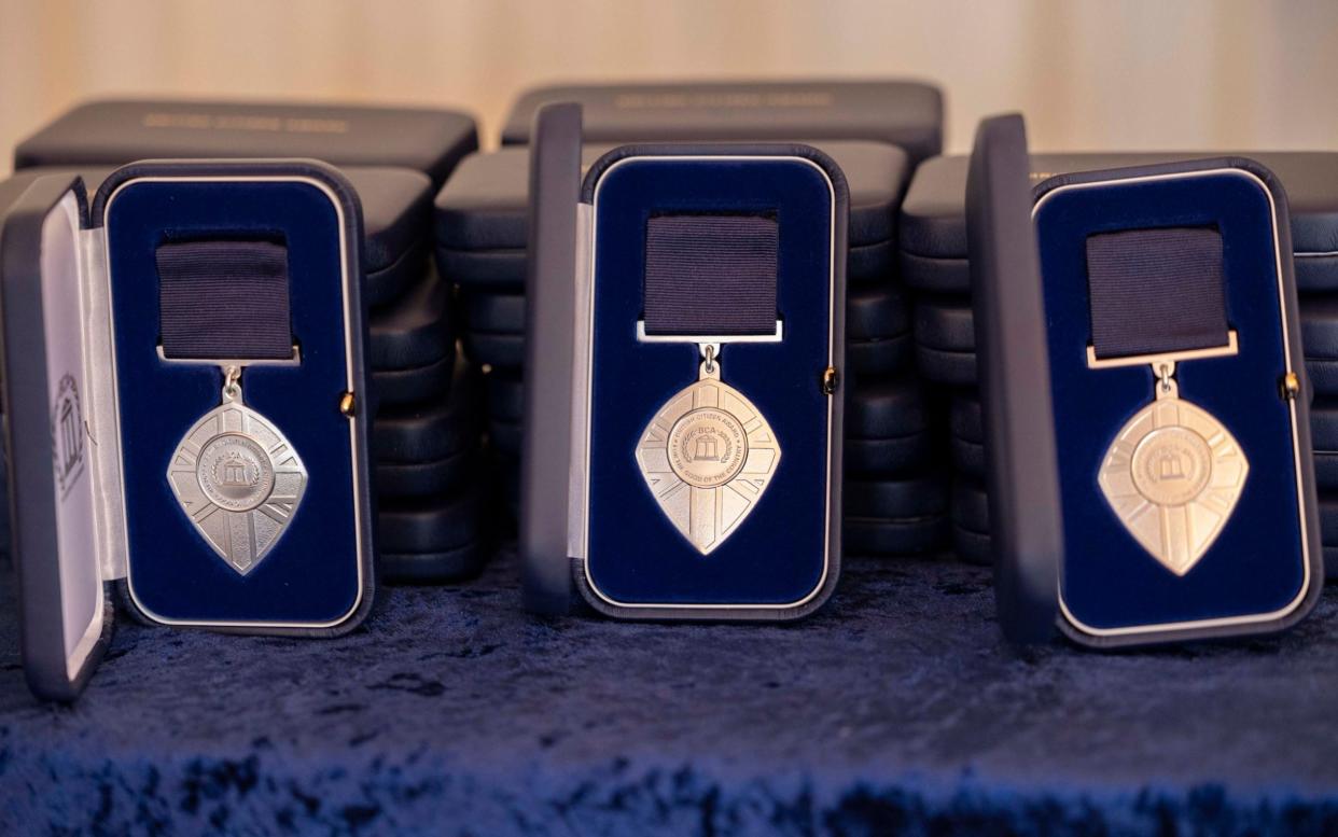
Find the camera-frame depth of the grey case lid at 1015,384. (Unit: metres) 0.603 m
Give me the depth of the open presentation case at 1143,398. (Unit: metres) 0.630 m
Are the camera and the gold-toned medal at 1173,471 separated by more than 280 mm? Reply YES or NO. YES
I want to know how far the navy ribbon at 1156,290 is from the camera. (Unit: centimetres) 62.7 cm
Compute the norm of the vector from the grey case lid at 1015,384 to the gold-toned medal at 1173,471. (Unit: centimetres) 5.8 cm
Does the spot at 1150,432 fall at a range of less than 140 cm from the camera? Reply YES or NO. YES
